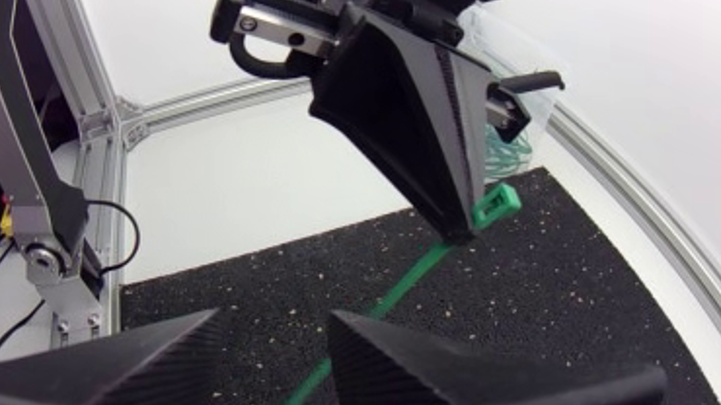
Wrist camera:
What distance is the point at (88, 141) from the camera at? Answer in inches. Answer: Looks like 25.1 in.
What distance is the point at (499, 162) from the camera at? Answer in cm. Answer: 58.2 cm, roughly.
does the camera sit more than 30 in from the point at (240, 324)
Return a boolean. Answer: False
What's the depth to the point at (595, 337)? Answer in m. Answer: The camera is 0.410 m from the point at (595, 337).
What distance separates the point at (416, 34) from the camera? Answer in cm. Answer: About 18.7 cm.
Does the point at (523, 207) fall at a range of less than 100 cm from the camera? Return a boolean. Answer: True
